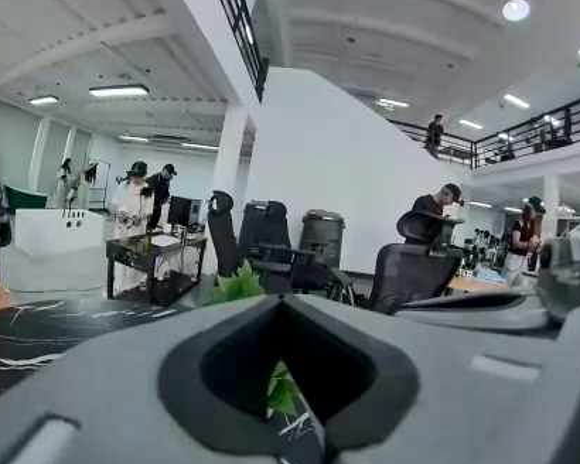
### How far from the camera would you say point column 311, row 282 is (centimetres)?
199.5

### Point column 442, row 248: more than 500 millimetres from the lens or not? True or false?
true

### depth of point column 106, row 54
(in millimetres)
1567

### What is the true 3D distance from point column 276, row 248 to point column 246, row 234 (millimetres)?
1160

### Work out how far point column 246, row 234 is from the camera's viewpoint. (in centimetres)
296.0

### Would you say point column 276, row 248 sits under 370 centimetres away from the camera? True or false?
true

